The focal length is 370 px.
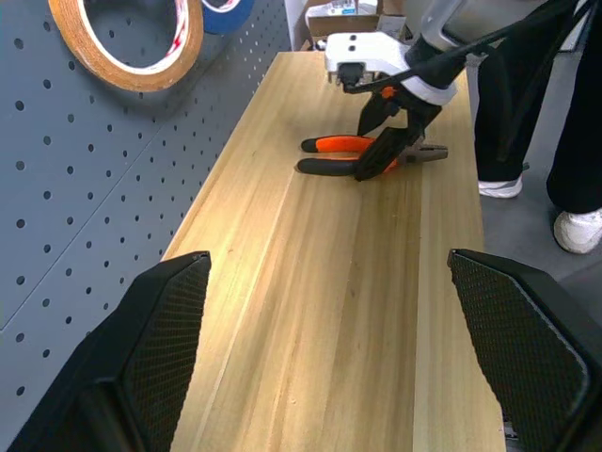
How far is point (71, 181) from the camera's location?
9.30 inches

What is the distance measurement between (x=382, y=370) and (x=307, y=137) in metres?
0.272

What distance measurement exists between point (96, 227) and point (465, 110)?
1.305 ft

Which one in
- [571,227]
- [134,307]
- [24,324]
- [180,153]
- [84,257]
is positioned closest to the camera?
[134,307]

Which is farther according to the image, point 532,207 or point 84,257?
point 532,207

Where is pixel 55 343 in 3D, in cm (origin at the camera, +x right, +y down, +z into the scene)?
(-15.8, 7.5, 23.7)

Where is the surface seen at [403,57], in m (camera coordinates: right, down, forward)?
(0.084, -0.140, 0.304)

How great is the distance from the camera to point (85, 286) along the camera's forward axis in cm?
25.5

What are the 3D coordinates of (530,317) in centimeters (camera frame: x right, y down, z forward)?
(4.4, 1.7, 7.0)

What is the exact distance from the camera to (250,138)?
0.435 meters

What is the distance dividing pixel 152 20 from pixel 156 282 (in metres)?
0.289

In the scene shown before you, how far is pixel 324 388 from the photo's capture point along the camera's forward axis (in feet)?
0.827

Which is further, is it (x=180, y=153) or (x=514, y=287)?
(x=180, y=153)

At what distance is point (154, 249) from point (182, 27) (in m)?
0.179

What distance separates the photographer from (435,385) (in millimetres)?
244

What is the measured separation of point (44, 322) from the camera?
0.228 metres

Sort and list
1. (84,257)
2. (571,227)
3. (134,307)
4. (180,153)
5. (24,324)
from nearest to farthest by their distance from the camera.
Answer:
(134,307), (24,324), (84,257), (180,153), (571,227)

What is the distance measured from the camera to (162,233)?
330 millimetres

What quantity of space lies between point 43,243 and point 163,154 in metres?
0.128

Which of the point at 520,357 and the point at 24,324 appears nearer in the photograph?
the point at 520,357

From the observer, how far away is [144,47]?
0.931ft

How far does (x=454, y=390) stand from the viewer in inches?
9.50

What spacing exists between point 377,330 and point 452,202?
146 millimetres
